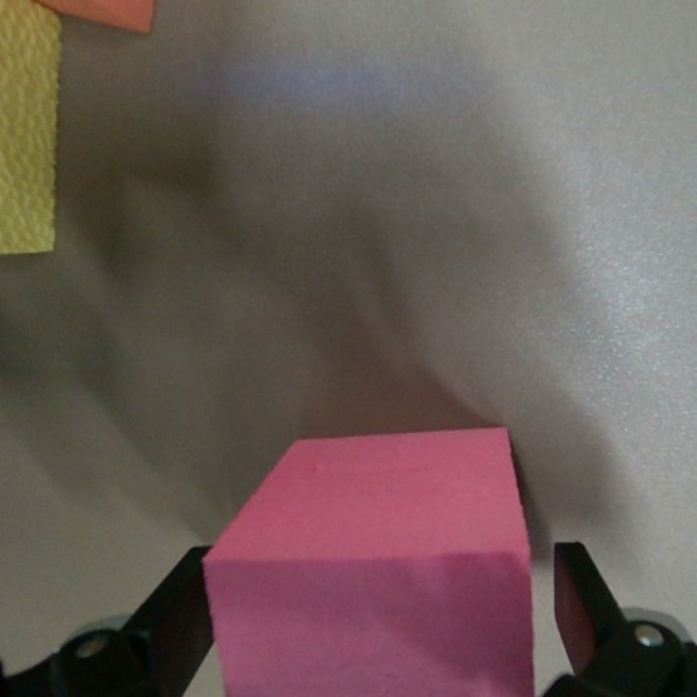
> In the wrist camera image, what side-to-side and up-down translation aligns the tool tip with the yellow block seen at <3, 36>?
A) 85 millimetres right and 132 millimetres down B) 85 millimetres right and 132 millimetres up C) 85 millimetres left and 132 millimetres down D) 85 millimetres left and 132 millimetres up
D
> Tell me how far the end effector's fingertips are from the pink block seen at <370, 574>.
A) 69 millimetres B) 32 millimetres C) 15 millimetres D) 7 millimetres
A
